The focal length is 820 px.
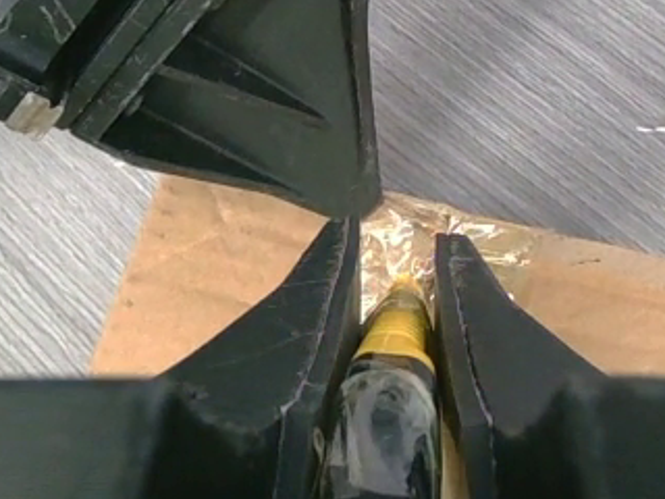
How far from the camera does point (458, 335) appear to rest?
95 mm

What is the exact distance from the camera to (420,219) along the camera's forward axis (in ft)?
0.719

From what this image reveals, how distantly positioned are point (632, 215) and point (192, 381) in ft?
0.841

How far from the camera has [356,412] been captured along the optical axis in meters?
0.086

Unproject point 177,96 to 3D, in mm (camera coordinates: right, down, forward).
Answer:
(-32, -32, 172)

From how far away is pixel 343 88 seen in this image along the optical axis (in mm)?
178

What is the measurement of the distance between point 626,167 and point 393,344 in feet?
0.771

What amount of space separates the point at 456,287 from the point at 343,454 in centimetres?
3.7

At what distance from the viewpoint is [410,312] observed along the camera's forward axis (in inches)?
4.75

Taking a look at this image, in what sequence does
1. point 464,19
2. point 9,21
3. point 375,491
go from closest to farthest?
point 375,491, point 9,21, point 464,19

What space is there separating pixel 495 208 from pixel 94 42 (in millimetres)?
198

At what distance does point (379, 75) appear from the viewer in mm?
332

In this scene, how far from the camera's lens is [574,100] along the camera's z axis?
0.316 metres

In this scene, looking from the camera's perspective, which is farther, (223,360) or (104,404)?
(223,360)

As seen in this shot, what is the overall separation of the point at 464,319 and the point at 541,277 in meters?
0.117

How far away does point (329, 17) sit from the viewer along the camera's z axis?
16.3cm

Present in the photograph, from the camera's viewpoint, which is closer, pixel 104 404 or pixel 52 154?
pixel 104 404

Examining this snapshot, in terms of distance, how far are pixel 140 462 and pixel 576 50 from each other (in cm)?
31.4

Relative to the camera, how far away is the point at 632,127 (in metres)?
0.310

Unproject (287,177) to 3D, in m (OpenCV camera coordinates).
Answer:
(-0.010, -0.017, 0.196)

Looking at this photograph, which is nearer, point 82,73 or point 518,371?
point 518,371

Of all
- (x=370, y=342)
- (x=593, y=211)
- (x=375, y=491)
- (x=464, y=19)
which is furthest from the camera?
(x=464, y=19)

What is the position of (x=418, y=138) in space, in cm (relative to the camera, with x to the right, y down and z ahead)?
(3.5, -4.5, 32.3)
